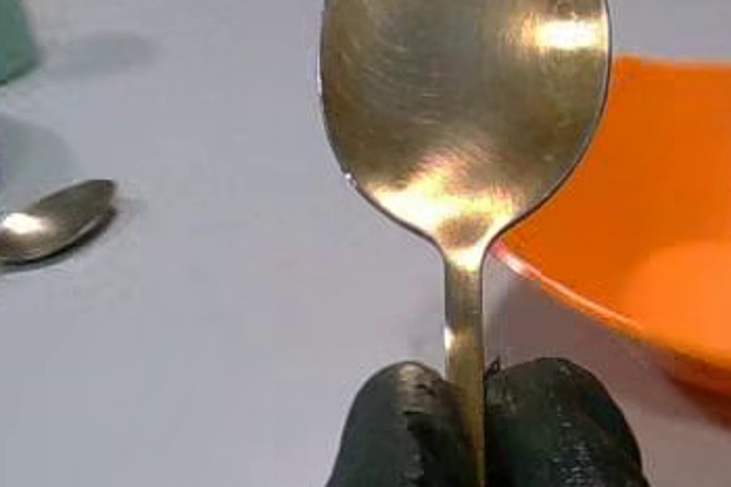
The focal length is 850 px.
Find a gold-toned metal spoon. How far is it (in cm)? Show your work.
Location: (464, 44)
Edge pixels: (339, 157), (579, 157)
Apparent size = 579 - 339 = 240 px
True size ≈ 3.4 cm
Depth = focal length · true size / apparent size = 850 · 3.4 / 240 = 12.0 cm
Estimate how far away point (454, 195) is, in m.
0.118
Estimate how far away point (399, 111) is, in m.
0.120
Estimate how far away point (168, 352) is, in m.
0.289
